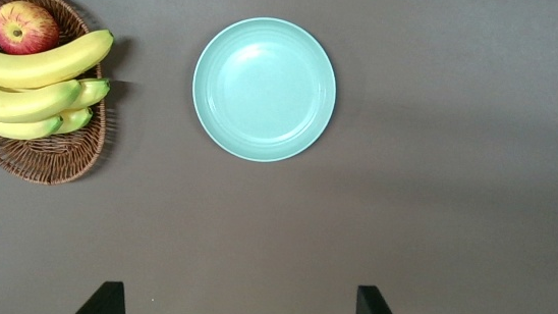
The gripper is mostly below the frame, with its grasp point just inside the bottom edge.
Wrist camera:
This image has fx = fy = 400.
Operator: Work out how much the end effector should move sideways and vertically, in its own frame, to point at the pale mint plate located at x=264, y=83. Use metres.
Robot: right: 0.007 m, then up: 0.134 m
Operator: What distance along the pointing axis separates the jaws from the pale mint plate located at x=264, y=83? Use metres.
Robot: 0.413 m
